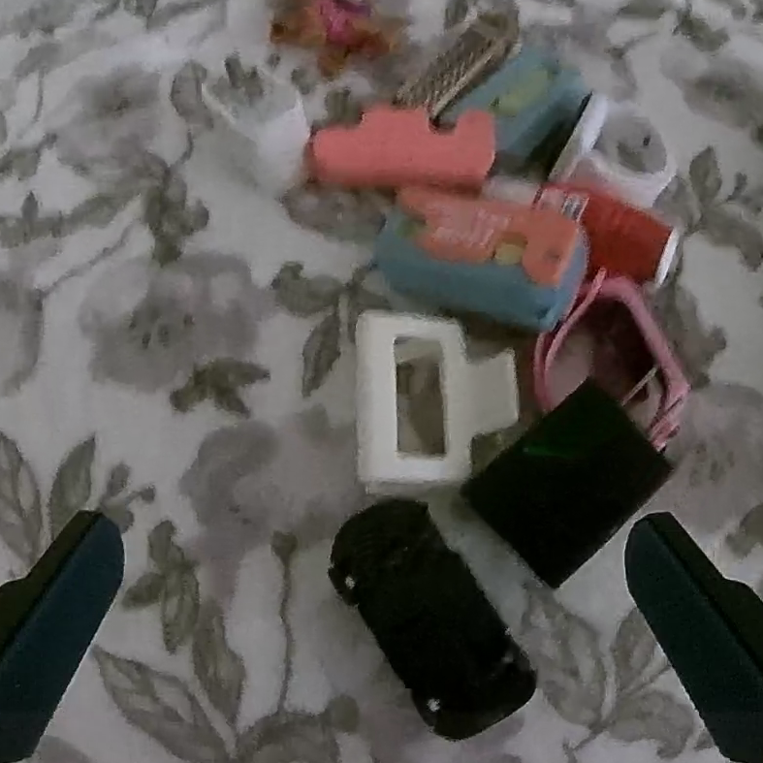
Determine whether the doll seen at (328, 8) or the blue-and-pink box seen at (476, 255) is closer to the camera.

the blue-and-pink box

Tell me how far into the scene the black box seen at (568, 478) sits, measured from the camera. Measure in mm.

164 millimeters

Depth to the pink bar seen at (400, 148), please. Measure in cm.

21.3 centimeters

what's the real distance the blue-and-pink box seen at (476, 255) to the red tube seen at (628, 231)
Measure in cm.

5.7 centimeters

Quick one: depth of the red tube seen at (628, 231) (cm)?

19.4 centimeters

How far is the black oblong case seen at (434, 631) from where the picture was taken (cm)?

15.1 centimeters

